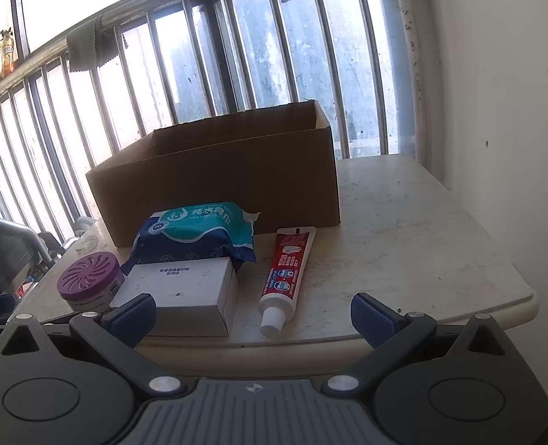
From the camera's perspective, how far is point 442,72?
102.3 cm

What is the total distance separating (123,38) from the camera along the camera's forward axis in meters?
1.07

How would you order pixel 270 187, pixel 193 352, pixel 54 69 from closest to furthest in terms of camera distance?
pixel 193 352 → pixel 270 187 → pixel 54 69

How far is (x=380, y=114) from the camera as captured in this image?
1167mm

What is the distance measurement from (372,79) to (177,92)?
0.89 m

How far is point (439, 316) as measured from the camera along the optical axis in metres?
0.25

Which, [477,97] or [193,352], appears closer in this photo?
[193,352]

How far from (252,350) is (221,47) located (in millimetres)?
1290

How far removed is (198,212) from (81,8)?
1.70 meters

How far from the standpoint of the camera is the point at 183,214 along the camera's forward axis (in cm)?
31.4

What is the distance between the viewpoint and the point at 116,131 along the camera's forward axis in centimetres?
131.9

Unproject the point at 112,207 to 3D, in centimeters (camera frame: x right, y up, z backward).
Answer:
(-22.7, 2.2, -37.9)

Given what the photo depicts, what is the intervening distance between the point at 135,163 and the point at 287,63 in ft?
3.22

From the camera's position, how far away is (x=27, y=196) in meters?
1.46

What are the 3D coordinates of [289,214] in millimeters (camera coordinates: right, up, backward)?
(20, 11, -378)

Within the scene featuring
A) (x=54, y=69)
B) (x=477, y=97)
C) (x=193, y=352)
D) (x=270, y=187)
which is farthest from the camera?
(x=54, y=69)

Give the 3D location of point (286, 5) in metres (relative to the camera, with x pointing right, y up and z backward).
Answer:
(0.065, 0.904, -1.017)

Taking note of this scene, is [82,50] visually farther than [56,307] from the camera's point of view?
Yes

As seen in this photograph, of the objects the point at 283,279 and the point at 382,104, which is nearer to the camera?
the point at 283,279

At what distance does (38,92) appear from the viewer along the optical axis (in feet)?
3.96

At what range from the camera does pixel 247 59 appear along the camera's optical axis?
1.16m

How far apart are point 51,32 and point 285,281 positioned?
195.8 centimetres

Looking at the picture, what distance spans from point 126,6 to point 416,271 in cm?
144.1
